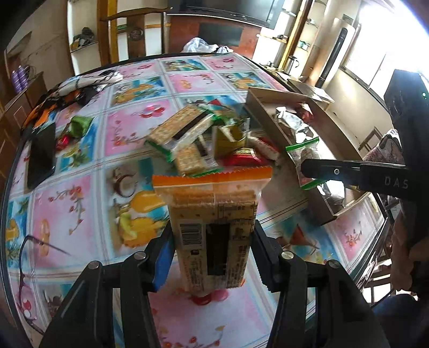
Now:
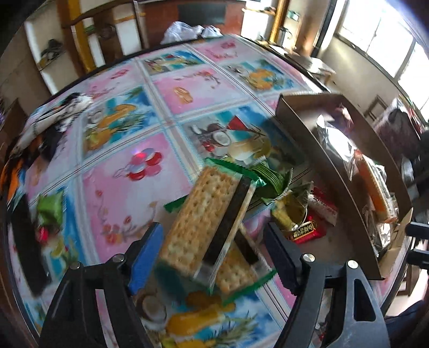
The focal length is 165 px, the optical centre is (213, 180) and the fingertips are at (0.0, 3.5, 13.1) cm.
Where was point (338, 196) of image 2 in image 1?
[281, 146]
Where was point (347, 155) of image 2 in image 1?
[295, 126]
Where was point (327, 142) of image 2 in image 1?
[280, 117]
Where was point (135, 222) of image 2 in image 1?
[137, 135]
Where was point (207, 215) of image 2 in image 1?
[181, 121]
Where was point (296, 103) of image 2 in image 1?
[264, 97]
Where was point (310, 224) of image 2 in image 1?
[249, 150]
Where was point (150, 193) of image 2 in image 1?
[151, 124]
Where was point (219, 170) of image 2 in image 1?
[194, 107]
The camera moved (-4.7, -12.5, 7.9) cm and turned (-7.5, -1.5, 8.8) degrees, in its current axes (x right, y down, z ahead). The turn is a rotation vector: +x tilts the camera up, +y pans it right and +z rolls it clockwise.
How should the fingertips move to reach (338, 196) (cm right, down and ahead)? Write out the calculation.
Match in image 1: (281, 146)
Lens distortion: too large to triangulate
Depth ≈ 16.1 cm
Right of the camera ≈ 15.5 cm
Down from the camera ≈ 2.0 cm
Offset = (right, down, depth) - fingertips = (15.5, 2.0, 16.1) - (0.0, 3.5, 13.1) = (15.5, -1.5, 3.0) cm
Between the fingers? no
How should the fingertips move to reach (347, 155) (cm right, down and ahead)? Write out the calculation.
Match in image 1: (295, 126)
Lens distortion: too large to triangulate
Depth ≈ 17.5 cm
Right of the camera ≈ 19.0 cm
Down from the camera ≈ -3.5 cm
Offset = (right, down, depth) - fingertips = (19.0, -3.5, 17.5) - (0.0, 3.5, 13.1) = (19.0, -7.0, 4.4) cm
Between the fingers? no
